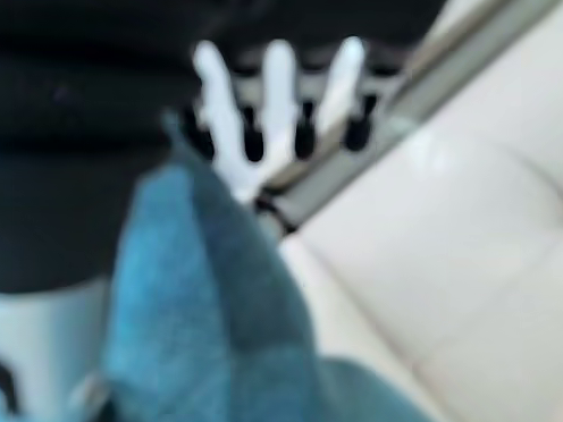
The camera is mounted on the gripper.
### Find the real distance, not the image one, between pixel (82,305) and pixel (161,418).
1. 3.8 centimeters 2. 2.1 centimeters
1

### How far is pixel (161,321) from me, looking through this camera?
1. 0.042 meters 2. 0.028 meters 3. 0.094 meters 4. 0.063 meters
3

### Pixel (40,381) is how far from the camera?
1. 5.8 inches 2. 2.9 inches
2

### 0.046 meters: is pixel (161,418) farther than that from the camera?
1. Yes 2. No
1

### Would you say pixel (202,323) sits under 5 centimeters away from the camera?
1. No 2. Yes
1

